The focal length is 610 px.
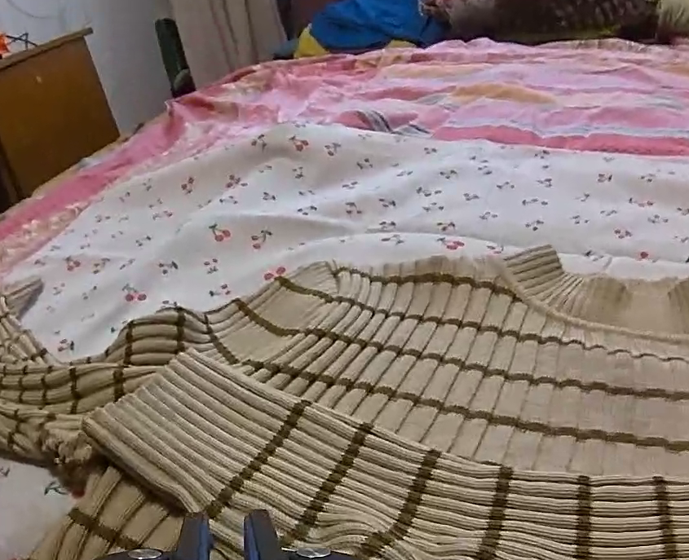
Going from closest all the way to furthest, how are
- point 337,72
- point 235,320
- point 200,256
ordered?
point 235,320 < point 200,256 < point 337,72

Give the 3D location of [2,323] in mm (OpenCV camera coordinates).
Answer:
(-239, 25, 381)

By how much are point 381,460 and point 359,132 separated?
40.0 cm

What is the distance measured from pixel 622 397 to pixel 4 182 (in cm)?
130.9

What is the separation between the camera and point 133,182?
1.881ft

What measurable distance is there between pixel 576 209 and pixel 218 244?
247 millimetres

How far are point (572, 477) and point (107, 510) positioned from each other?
0.159m

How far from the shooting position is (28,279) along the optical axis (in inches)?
17.65

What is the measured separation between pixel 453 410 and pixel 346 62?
931 mm

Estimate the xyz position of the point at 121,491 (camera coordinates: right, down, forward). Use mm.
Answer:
(-78, 75, 196)

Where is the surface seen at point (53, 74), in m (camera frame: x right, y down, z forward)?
(-0.652, -0.510, 1.265)

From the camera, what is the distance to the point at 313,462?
8.01 inches

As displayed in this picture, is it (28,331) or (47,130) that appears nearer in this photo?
(28,331)

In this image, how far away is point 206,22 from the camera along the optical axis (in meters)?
2.100

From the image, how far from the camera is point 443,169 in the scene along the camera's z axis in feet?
1.550

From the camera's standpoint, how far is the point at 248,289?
1.211 ft

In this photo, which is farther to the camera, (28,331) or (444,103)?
(444,103)

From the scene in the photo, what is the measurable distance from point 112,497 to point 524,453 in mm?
148

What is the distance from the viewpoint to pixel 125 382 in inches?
9.70

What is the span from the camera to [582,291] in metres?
0.294

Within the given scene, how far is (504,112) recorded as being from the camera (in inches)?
24.16

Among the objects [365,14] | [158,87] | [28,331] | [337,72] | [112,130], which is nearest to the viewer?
[28,331]

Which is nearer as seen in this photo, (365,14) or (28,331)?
(28,331)
